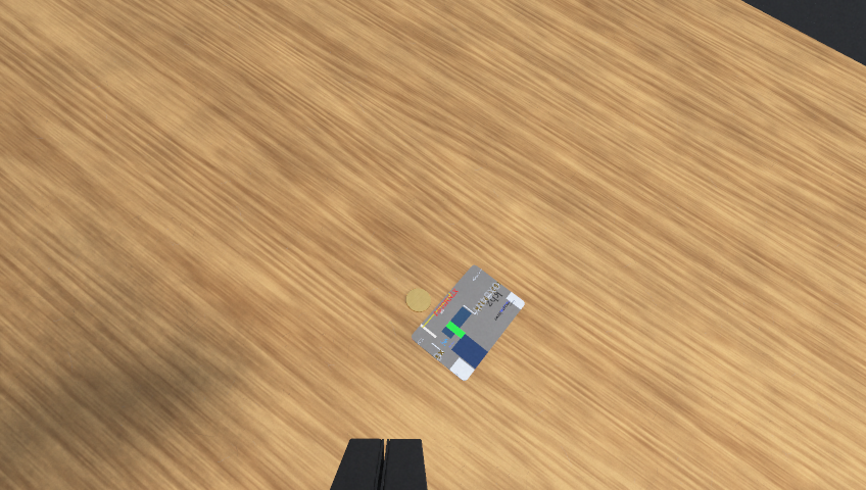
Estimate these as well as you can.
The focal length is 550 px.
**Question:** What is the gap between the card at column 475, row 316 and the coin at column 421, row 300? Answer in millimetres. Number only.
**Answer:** 4

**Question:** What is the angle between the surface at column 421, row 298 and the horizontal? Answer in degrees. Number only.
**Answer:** 0

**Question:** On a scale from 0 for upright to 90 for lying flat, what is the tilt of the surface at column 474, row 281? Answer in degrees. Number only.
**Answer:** 90

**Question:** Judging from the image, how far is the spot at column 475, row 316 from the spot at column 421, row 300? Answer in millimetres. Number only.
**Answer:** 45

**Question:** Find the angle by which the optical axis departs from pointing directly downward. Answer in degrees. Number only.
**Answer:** 30

